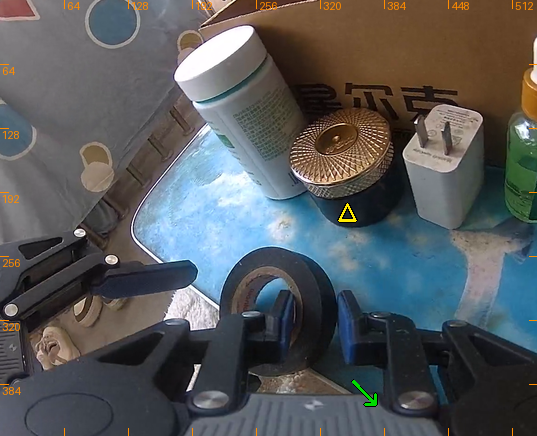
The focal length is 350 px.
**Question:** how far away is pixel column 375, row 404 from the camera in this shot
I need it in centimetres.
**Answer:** 5.5

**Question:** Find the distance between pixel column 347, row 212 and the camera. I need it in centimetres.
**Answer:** 18.8

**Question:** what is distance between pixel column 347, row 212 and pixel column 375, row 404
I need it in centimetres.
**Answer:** 14.1

